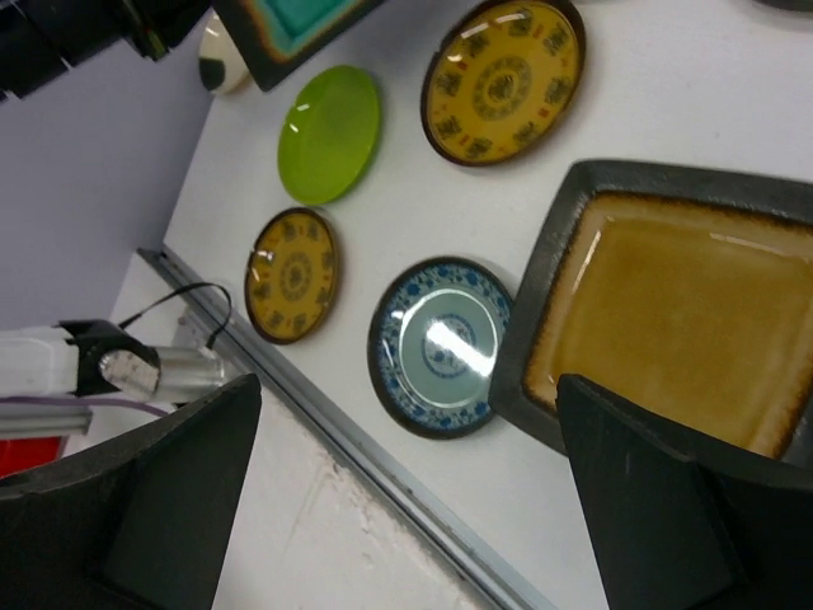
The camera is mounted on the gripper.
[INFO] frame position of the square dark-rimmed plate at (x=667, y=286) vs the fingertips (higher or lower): higher
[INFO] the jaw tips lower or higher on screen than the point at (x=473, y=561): higher
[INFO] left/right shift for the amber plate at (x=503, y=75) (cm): right by 8
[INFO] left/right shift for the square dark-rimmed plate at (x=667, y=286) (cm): right by 17
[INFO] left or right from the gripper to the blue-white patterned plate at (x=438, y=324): right
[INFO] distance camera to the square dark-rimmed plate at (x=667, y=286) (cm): 32
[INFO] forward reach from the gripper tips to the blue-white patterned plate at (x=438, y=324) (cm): 19
